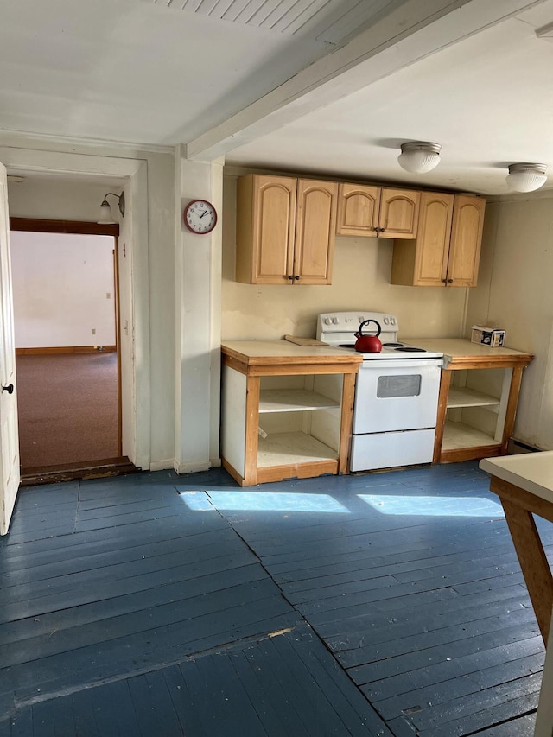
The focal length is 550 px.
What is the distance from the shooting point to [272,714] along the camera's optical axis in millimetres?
1910

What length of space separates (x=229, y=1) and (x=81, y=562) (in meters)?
2.54

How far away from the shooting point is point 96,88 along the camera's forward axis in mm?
2473

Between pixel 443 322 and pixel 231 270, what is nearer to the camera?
pixel 231 270

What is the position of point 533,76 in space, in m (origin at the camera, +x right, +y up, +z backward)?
(0.98, 1.11, -2.10)

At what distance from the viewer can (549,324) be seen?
14.8ft

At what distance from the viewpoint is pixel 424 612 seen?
253 centimetres

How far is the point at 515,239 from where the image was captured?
4855 millimetres

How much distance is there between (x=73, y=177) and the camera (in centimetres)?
375

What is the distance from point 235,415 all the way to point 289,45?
2547mm

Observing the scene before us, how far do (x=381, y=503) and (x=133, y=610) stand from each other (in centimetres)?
185

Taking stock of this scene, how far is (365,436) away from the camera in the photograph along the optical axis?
13.7 ft

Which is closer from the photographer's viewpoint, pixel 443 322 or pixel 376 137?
pixel 376 137

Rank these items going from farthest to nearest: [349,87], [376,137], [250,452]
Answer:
[250,452], [376,137], [349,87]

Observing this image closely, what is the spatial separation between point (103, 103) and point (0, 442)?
6.05 feet

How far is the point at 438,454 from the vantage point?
4.48 metres

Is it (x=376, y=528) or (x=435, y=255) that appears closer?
(x=376, y=528)

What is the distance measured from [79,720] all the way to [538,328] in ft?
14.0

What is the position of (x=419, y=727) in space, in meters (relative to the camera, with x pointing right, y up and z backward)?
(0.49, -1.23, -1.89)

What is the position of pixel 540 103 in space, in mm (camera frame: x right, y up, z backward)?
(1175, 1181, -2447)

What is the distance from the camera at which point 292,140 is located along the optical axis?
3.34 m

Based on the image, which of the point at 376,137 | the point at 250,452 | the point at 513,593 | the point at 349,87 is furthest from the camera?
the point at 250,452

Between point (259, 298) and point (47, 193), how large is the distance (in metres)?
1.82
